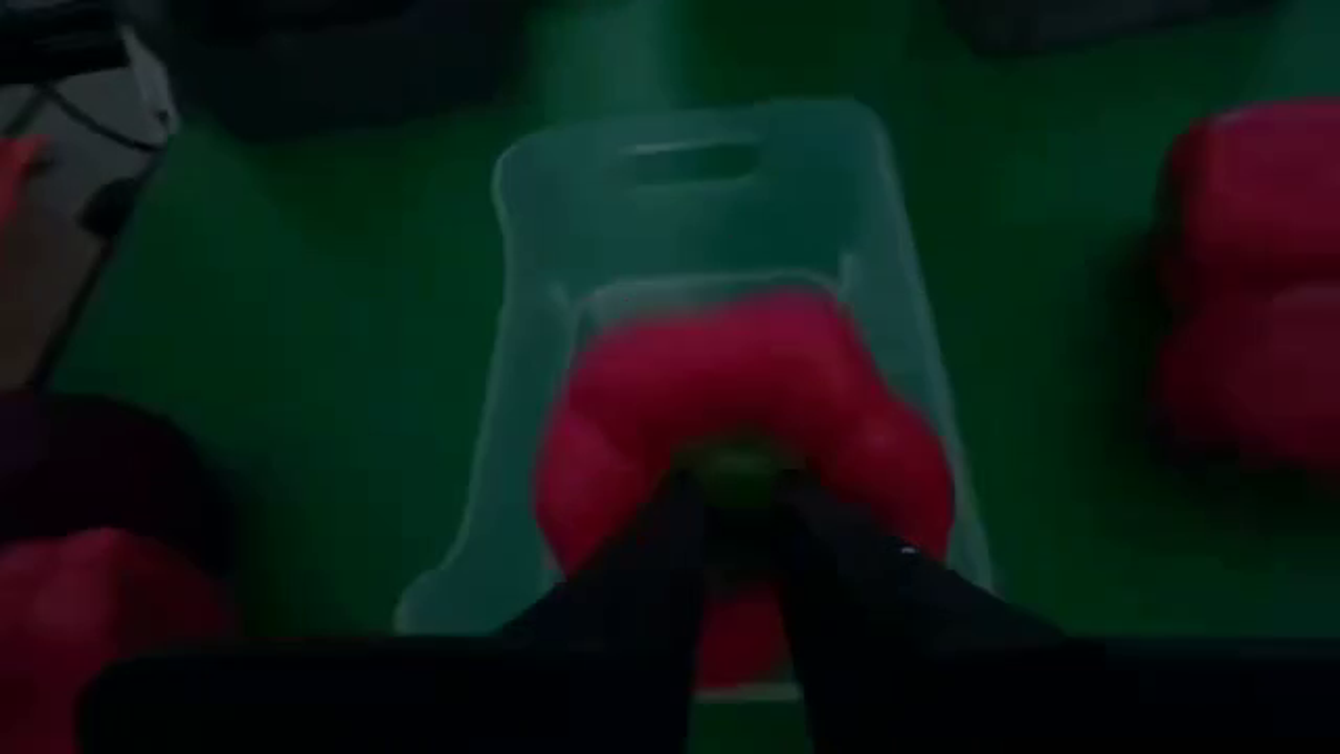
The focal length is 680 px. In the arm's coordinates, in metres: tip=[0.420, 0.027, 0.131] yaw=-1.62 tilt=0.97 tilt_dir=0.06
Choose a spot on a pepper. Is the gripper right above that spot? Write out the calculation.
Pepper: at (731, 409)
Spot straight below the gripper: (741, 496)
Gap right in the image: about -0.001 m
Gap up in the image: about 0.012 m
Image right, in the arm's axes = (cos(yaw), sin(yaw)) = (cos(-1.62), sin(-1.62)) = (-0.049, -0.999)
Image up, in the arm's axes = (-sin(yaw), cos(yaw)) = (0.999, -0.049)
Move = gap right * image right + gap up * image up = -0.001 * (-0.049, -0.999) + 0.012 * (0.999, -0.049) = (0.012, 0.000) m
Target = tip + move = (0.420, 0.027) + (0.012, 0.000) = (0.432, 0.027) m
Distance to move = sqrt(0.012^2 + 0.000^2) = 0.012 m
Lined up (within 0.02 m)? 0.012 < 0.02, so yes
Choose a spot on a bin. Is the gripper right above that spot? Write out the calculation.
Bin: at (702, 210)
Spot straight below the gripper: (741, 496)
Gap right in the image: about -0.014 m
Gap up in the image: about 0.169 m
Image right, in the arm's axes = (cos(yaw), sin(yaw)) = (cos(-1.62), sin(-1.62)) = (-0.049, -0.999)
Image up, in the arm's axes = (-sin(yaw), cos(yaw)) = (0.999, -0.049)
Move = gap right * image right + gap up * image up = -0.014 * (-0.049, -0.999) + 0.169 * (0.999, -0.049) = (0.170, 0.006) m
Target = tip + move = (0.420, 0.027) + (0.170, 0.006) = (0.590, 0.033) m
Distance to move = sqrt(0.170^2 + 0.006^2) = 0.170 m
Lined up (within 0.02 m)? 0.170 >= 0.02, so no
